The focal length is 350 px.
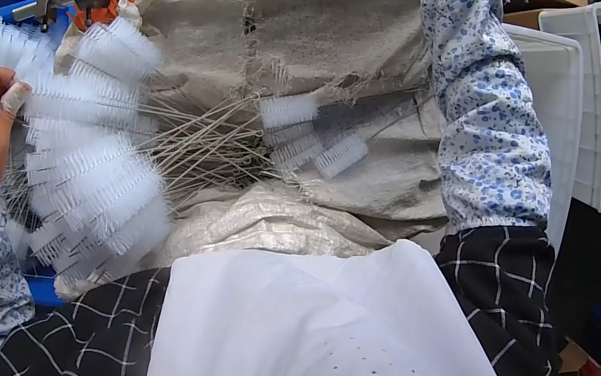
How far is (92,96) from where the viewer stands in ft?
0.967

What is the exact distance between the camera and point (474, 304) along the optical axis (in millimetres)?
213

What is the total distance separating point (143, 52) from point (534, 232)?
378 millimetres

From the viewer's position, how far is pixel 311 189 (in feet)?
1.473

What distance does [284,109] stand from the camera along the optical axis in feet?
1.376

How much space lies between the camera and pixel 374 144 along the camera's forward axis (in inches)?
19.50

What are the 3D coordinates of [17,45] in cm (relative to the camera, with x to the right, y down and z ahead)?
(-46.9, -22.8, 40.1)

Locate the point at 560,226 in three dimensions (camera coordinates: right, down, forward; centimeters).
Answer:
(69.9, 11.9, 73.9)

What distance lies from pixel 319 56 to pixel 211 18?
14.7cm

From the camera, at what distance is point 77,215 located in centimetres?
24.9

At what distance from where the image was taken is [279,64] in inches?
16.64

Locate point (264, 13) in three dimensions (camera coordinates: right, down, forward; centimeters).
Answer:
(-4.2, -21.5, 39.0)

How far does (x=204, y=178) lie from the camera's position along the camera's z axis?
0.454 m

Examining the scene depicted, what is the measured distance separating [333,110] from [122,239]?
35.1 cm

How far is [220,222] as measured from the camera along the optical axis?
383 mm

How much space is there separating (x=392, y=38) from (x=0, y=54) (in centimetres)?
62.6
